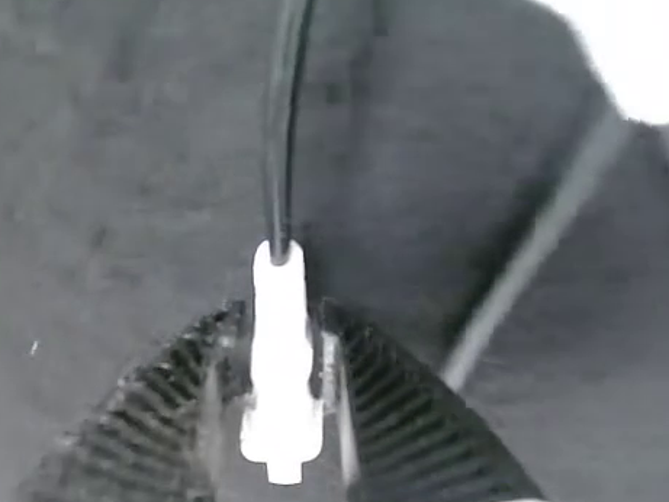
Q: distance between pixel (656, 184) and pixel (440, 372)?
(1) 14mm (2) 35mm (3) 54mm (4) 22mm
(3) 54mm
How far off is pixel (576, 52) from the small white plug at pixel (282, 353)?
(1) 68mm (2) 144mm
(1) 68mm
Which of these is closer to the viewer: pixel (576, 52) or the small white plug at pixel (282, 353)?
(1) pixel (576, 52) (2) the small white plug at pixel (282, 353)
(1) pixel (576, 52)
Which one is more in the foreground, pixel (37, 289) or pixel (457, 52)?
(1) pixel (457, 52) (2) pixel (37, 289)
(1) pixel (457, 52)
